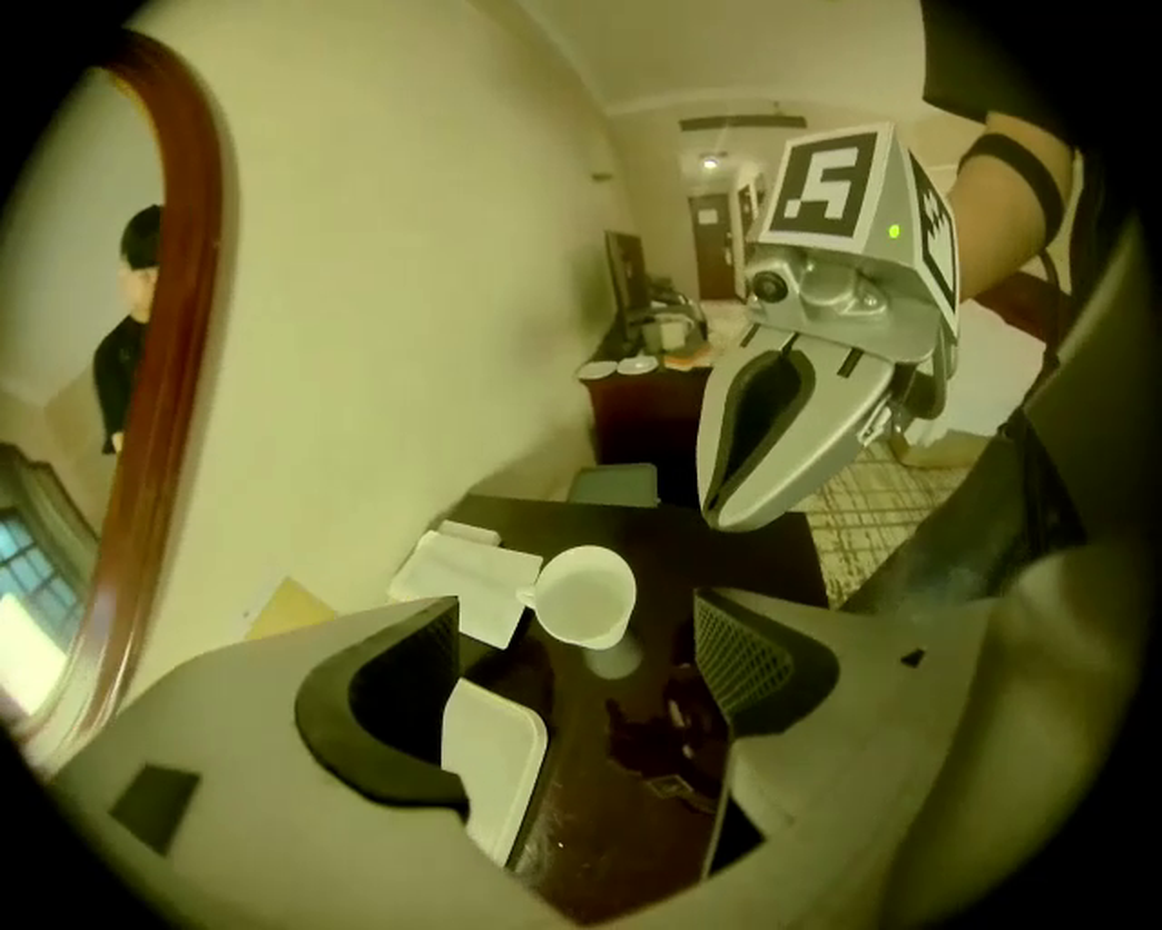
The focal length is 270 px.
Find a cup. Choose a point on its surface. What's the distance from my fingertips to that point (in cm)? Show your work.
Where the fingertips would meet: at (596, 585), depth ≈ 11.0 cm
Cup: at (585, 598), depth ≈ 21.6 cm
Forward = object depth - fingertip depth = 21.6 - 11.0 = 10.6 cm
Right of the fingertips ≈ -0.1 cm
Down from the fingertips ≈ 6.4 cm
Straight-line distance = √(forward² + right² + down²) = √(10.6² + (-0.1)² + 6.4²) = 12.4 cm
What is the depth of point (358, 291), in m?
0.29
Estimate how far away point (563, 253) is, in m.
0.89
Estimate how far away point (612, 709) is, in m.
0.20
